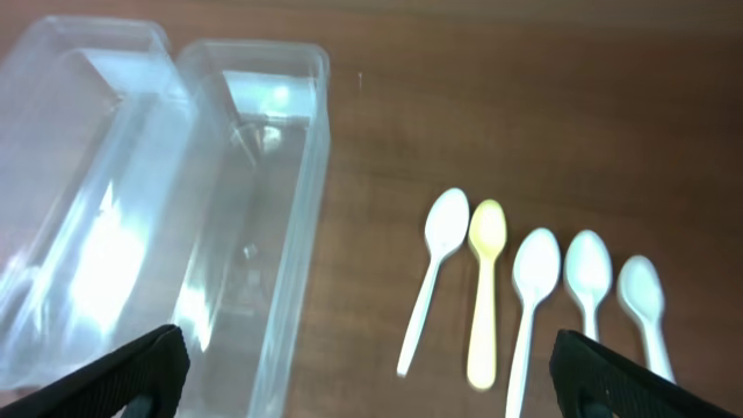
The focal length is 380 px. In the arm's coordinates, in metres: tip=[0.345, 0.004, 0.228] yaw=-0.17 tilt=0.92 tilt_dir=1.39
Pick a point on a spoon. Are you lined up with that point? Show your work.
Spoon: pixel (447, 221)
Going straight down, the gripper lands at: (366, 389)
Gap right in the picture: about 0.073 m
Gap up in the picture: about 0.140 m
Picture right, in the arm's axes = (cos(yaw), sin(yaw)) = (cos(-0.17), sin(-0.17)) = (0.986, -0.169)
Picture up, in the arm's axes = (-sin(yaw), cos(yaw)) = (0.169, 0.986)
Move = gap right * picture right + gap up * picture up = 0.073 * (0.986, -0.169) + 0.140 * (0.169, 0.986) = (0.096, 0.126) m
Target = tip + move = (0.345, 0.004) + (0.096, 0.126) = (0.441, 0.130) m
Length of the move = sqrt(0.096^2 + 0.126^2) = 0.158 m
Lined up (within 0.02 m)? 0.158 >= 0.02, so no
